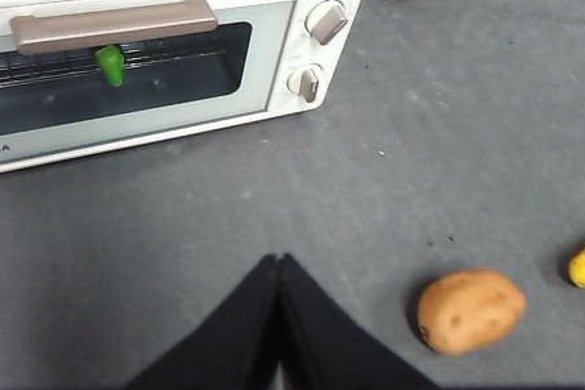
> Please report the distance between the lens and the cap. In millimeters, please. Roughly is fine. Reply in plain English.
That's 475 mm.
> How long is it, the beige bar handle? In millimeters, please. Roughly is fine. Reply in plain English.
132 mm end to end.
